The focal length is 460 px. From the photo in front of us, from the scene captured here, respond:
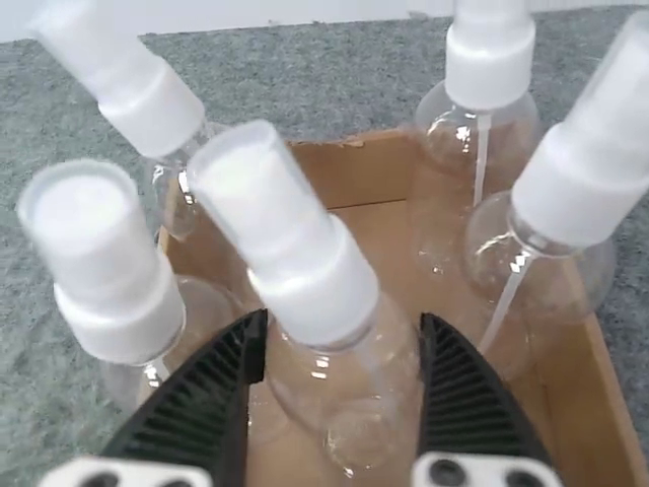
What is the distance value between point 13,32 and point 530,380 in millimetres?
468

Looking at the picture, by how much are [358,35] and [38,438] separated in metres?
0.330

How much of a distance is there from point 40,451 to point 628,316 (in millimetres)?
297

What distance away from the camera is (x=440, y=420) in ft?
0.280

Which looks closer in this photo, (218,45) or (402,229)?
(402,229)

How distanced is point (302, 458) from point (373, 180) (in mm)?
154

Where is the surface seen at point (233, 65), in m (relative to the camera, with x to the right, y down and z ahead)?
(-0.079, -0.141, 0.362)

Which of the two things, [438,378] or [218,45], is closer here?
[438,378]

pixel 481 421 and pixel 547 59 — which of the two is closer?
pixel 481 421

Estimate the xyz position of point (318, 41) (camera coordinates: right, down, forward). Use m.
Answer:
(-0.012, -0.157, 0.354)

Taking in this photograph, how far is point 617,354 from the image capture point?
0.213 metres

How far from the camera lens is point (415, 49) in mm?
343

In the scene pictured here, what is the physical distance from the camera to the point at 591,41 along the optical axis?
32.9 cm

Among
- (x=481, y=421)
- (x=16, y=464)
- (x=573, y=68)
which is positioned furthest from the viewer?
(x=573, y=68)

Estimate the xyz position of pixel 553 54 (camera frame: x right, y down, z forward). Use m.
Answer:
(0.157, -0.137, 0.330)

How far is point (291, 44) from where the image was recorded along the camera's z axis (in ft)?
1.173

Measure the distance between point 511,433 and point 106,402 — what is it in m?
0.219

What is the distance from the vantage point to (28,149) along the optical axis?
359 mm

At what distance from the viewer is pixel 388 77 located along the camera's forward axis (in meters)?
0.341

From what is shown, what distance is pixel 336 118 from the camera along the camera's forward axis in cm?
33.0

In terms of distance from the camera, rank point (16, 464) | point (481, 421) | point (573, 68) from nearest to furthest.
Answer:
point (481, 421) → point (16, 464) → point (573, 68)

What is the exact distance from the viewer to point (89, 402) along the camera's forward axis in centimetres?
23.7
